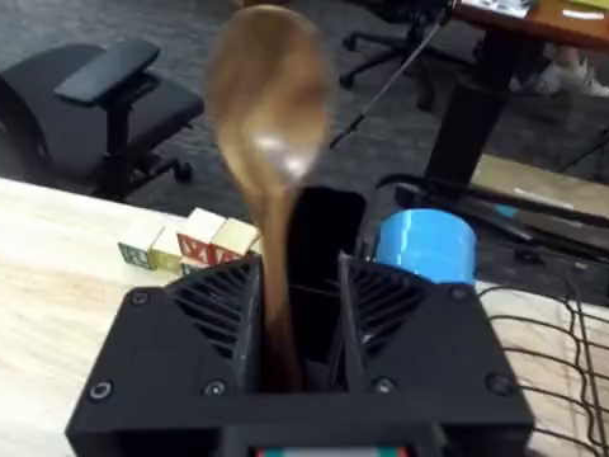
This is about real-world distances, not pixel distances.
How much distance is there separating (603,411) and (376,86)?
210.9 cm

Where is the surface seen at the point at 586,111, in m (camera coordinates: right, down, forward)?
(1.378, -0.575, 2.286)

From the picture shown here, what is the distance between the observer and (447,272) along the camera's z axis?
33.2 centimetres

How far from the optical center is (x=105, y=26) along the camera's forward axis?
252.5 centimetres

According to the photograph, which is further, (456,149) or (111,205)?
(456,149)

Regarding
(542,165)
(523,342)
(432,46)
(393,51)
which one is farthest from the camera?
(432,46)

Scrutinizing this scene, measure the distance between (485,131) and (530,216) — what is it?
1.457 ft

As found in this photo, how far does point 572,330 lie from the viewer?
1.301 ft

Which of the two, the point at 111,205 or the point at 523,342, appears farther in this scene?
the point at 111,205

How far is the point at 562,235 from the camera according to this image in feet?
5.37

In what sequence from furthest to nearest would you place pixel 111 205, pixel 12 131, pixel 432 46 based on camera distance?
pixel 432 46 > pixel 12 131 > pixel 111 205

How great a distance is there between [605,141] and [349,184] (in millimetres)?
1059

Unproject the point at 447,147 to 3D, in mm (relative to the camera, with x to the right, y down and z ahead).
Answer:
(454, -258, 1487)

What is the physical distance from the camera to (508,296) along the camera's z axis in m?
0.42

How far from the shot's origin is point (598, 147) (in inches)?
80.96

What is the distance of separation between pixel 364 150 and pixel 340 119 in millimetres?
224

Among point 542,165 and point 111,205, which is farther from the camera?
point 542,165

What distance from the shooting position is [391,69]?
2414 mm

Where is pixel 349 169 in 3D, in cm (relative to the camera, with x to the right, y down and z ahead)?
(18.0, -23.8, 186.7)

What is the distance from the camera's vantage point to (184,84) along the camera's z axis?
2.20 meters

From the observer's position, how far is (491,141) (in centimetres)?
206.1

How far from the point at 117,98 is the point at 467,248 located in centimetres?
77.8

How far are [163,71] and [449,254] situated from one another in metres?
2.23
